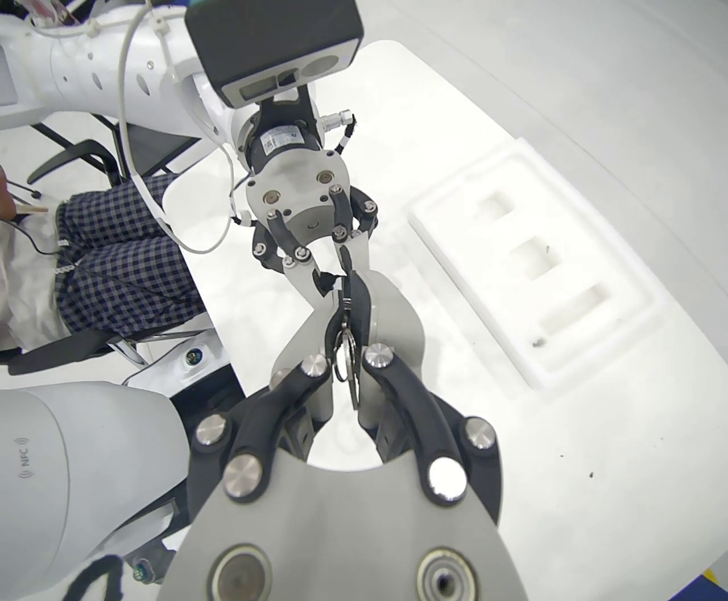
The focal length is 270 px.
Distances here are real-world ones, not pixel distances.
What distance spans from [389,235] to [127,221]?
63.7 centimetres

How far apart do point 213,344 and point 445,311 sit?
2.022ft

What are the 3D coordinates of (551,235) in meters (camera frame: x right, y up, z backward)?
(0.278, 0.075, -0.366)

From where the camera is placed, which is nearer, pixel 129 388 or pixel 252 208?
pixel 252 208

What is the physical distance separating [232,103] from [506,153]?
1.380ft

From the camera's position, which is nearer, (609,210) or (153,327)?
(153,327)

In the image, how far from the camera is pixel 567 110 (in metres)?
1.080

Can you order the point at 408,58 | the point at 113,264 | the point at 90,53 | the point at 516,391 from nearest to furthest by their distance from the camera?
the point at 90,53
the point at 516,391
the point at 408,58
the point at 113,264

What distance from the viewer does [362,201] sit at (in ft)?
0.613

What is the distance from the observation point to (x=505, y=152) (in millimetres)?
402

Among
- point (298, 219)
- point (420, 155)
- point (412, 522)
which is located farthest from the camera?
point (420, 155)

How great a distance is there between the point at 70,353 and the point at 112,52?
572 millimetres

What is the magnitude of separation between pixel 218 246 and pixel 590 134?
57.14 inches

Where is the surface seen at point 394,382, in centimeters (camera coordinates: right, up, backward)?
(1.2, -2.6, -7.7)

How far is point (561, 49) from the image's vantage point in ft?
3.806

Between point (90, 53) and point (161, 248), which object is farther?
point (161, 248)

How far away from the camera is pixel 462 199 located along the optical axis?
1.318ft

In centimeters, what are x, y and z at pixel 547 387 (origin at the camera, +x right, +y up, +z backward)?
(23.5, -11.9, -31.5)

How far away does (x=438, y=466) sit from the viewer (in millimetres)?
58

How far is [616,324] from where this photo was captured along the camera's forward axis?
0.323 m

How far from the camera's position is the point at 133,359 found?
744 millimetres

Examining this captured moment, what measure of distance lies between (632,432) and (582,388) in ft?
0.270

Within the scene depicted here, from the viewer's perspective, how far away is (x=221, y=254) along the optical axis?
502 millimetres
